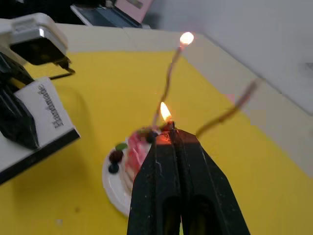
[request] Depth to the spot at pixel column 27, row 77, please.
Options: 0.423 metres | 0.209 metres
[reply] 0.209 metres
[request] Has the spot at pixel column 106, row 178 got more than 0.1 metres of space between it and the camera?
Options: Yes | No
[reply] Yes
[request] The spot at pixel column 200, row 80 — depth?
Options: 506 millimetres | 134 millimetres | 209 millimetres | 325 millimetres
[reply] 506 millimetres
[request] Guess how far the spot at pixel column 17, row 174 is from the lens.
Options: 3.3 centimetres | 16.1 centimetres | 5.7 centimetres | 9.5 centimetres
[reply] 16.1 centimetres
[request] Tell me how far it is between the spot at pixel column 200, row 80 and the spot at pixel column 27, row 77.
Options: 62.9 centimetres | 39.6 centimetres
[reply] 39.6 centimetres
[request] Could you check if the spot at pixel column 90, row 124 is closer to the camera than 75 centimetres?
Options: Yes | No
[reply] Yes
